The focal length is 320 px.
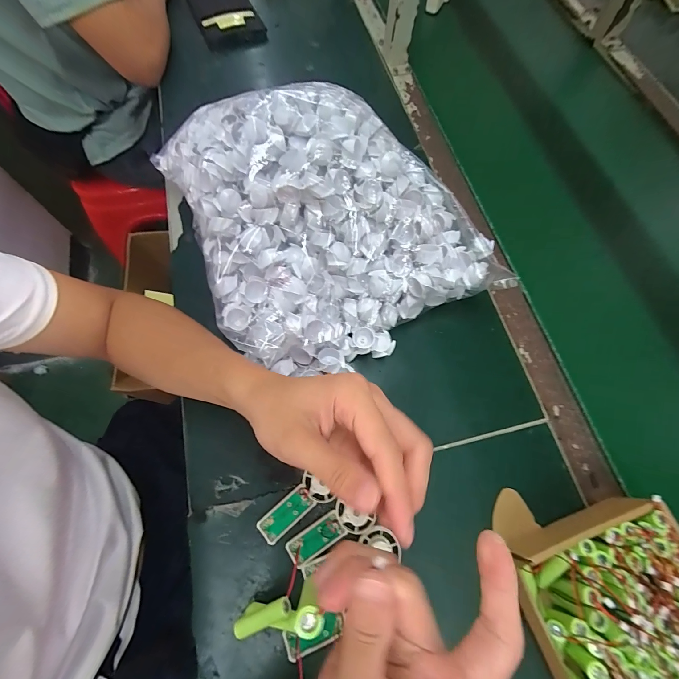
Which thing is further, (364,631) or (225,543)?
(225,543)

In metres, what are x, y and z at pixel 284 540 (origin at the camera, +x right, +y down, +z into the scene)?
(-0.054, 0.195, 0.315)

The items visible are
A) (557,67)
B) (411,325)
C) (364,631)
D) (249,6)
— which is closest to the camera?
(364,631)

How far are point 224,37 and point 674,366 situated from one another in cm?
96.5

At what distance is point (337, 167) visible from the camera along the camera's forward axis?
0.34m

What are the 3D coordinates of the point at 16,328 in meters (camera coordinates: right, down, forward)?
(-0.258, -0.009, 0.259)

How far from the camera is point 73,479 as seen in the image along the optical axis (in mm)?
331

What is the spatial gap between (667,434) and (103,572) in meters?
0.85

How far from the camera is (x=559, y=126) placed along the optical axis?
0.64 metres

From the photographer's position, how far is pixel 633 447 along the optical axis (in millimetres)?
603

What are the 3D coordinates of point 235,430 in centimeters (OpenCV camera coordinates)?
(-11.4, 10.0, 35.8)

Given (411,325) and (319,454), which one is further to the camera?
(411,325)

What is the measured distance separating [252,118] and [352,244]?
163mm

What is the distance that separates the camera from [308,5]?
0.67 meters

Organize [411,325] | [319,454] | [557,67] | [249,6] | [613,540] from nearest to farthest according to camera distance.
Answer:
[319,454], [613,540], [411,325], [249,6], [557,67]

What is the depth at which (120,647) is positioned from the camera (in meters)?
0.35

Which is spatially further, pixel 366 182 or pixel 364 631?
pixel 366 182

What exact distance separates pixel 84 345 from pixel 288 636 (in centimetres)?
32.9

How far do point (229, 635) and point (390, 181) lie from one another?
0.47 m

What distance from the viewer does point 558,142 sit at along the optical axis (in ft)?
2.15

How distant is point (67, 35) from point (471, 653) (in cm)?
90.1

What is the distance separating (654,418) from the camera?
22.68 inches

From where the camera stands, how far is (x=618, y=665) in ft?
0.80
